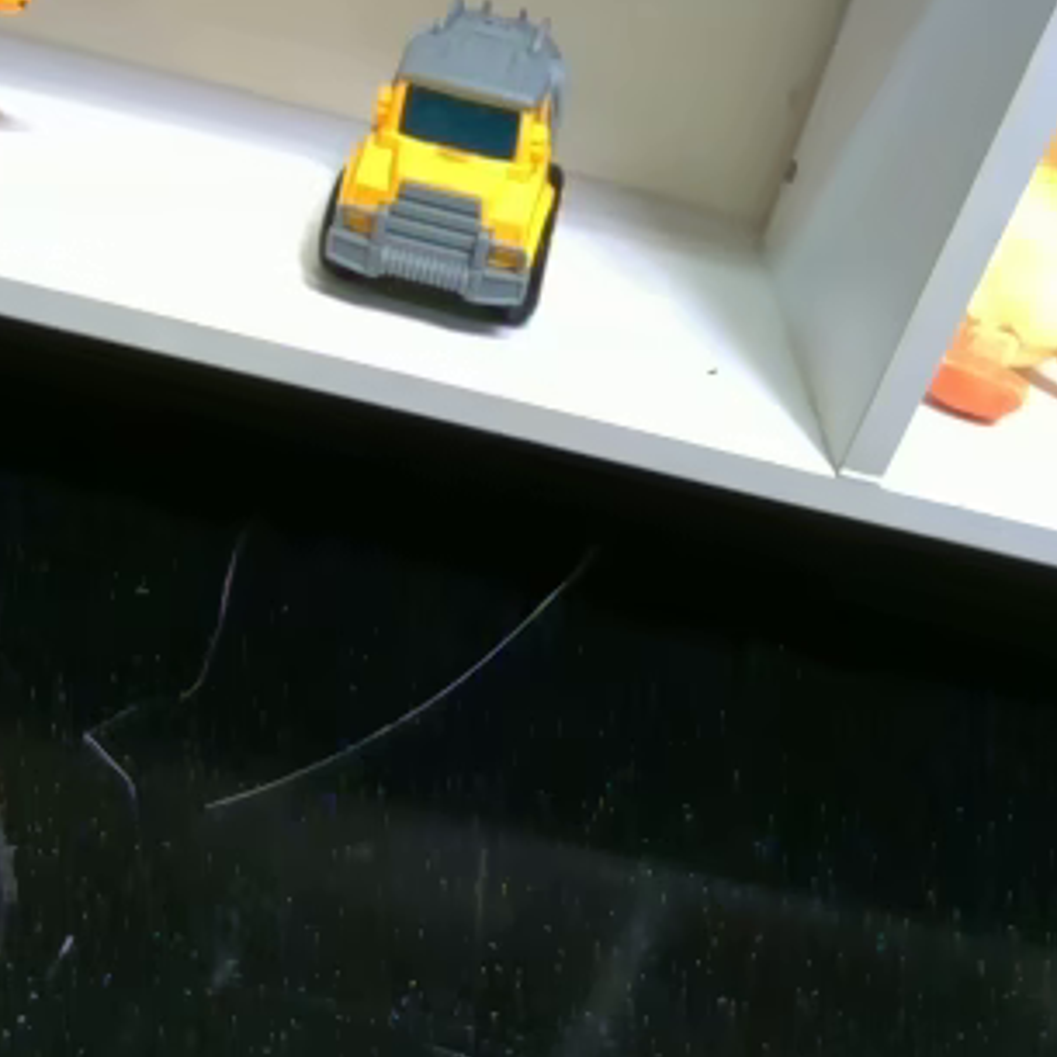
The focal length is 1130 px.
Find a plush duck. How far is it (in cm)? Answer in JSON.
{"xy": [1044, 303], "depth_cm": 34.2}
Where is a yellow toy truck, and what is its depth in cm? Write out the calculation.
Pixel: (452, 181)
Opposite edges: (422, 287), (508, 19)
Span in the image = sqrt((508 - 422)^2 + (287 - 19)^2) = 281 px
True span: about 7.5 cm
Distance from the camera = focal length * true span / span in the image = 1130 * 7.5 / 281 = 30.2 cm
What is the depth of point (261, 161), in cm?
39.3
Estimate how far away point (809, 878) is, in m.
0.307
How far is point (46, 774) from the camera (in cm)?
28.0
